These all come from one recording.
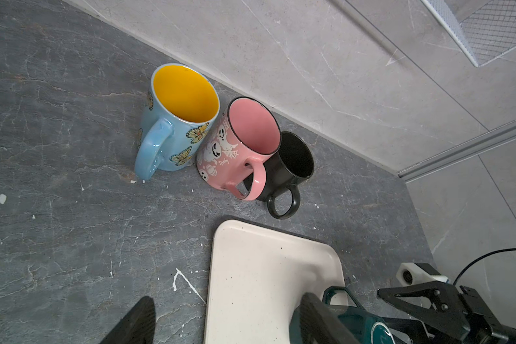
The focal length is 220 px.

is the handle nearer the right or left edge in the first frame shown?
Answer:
left
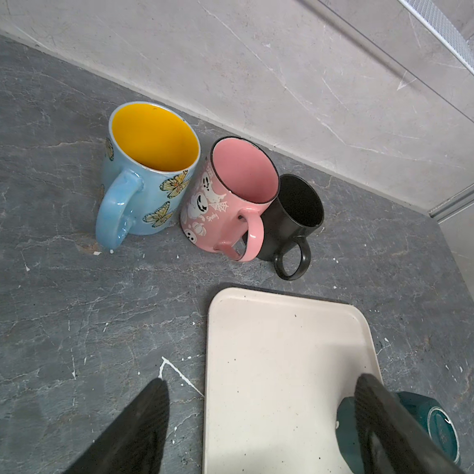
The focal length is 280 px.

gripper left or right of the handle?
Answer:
right
